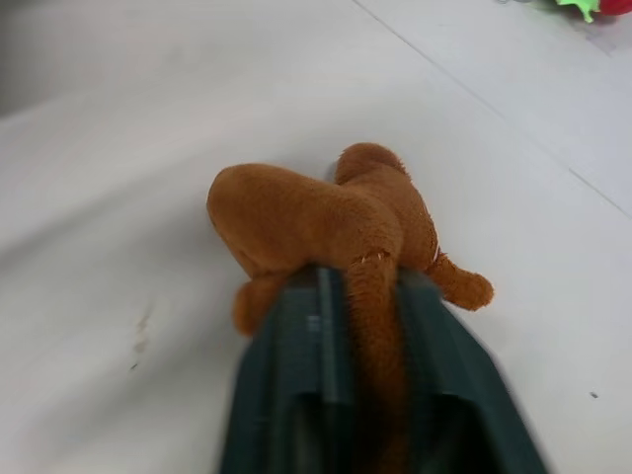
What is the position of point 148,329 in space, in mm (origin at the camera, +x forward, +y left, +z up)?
(118, 50, -28)

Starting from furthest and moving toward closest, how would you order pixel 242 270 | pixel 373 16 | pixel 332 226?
pixel 373 16 > pixel 242 270 > pixel 332 226

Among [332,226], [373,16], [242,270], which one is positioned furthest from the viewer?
[373,16]

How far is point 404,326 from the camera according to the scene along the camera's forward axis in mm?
67

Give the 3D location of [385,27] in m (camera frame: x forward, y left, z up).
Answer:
(0.233, -0.045, 0.126)

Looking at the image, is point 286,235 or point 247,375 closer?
point 247,375

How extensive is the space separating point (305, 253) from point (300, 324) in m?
0.029

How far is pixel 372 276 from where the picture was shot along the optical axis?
7.4cm

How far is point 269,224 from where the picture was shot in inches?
4.01

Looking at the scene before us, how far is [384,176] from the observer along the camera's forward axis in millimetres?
126

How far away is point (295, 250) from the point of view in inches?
3.71

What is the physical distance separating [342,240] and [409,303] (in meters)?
0.021

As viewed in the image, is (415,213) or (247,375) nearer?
(247,375)

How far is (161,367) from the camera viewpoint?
0.113 m

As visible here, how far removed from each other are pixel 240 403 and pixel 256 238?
0.171 feet

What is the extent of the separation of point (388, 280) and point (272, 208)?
4.0 centimetres

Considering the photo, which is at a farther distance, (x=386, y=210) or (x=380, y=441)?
(x=386, y=210)

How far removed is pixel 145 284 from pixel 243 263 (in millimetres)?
33

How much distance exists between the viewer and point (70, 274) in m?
0.122

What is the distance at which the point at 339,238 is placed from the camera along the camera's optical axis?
0.277 ft

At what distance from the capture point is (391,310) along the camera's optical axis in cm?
7.0

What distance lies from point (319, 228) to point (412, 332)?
3.3cm

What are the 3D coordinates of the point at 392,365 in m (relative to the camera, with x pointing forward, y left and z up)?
(0.066, -0.014, -0.022)
